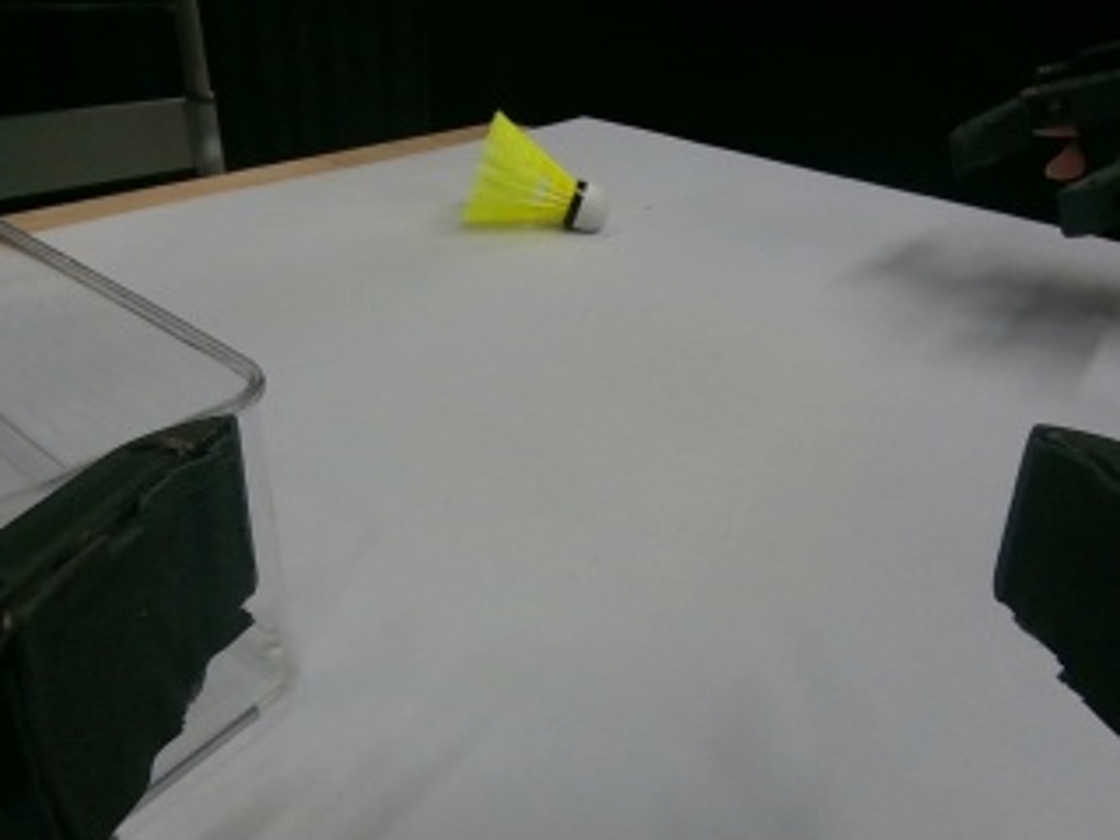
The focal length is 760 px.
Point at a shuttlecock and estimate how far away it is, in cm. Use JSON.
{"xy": [537, 180], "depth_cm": 43.0}
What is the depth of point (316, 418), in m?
0.261
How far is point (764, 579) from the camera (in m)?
0.214
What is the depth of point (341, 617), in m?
0.189
